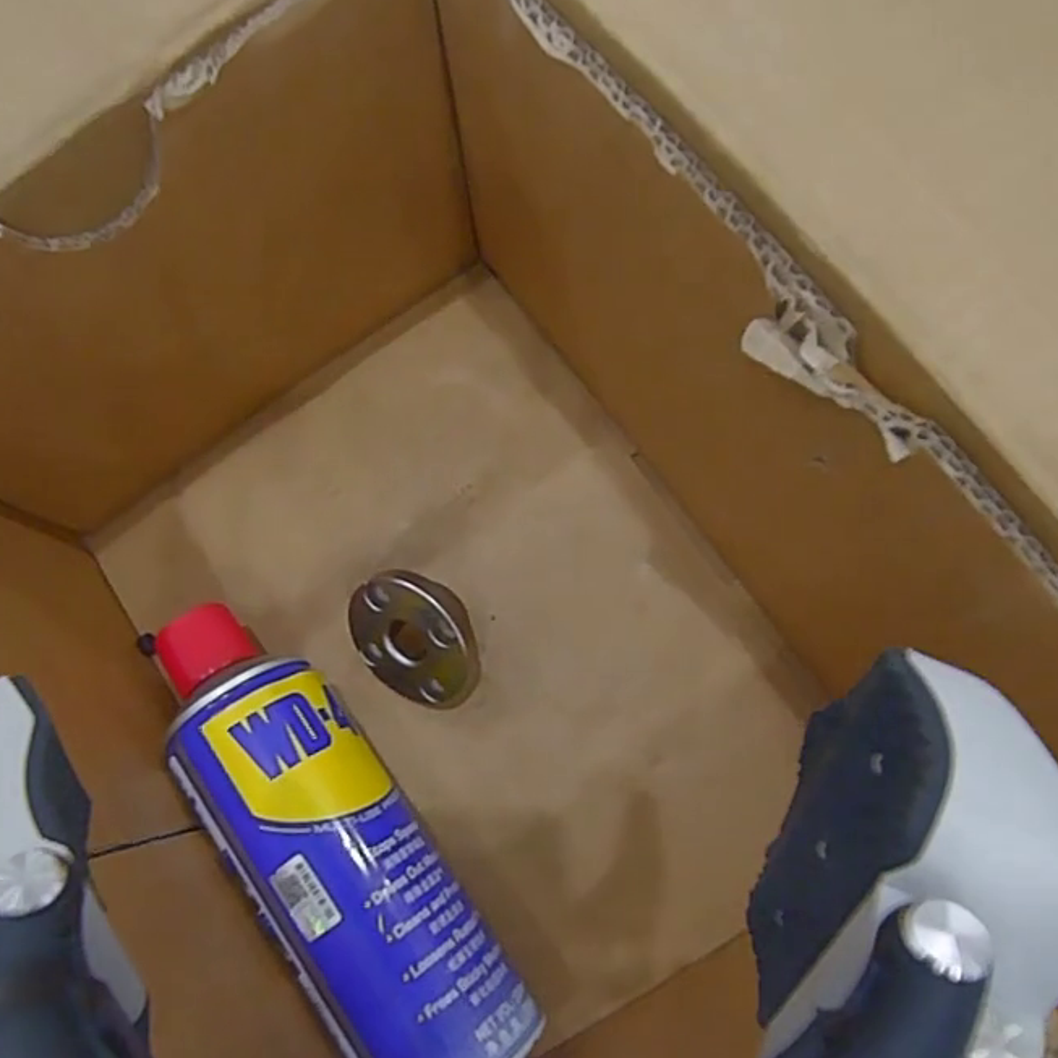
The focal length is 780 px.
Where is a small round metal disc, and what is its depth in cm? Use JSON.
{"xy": [409, 637], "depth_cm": 29.7}
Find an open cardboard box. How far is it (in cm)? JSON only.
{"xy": [891, 141], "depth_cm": 15.2}
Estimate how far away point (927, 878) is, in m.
0.08
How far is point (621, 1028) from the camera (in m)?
0.28
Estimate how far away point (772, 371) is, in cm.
19.0
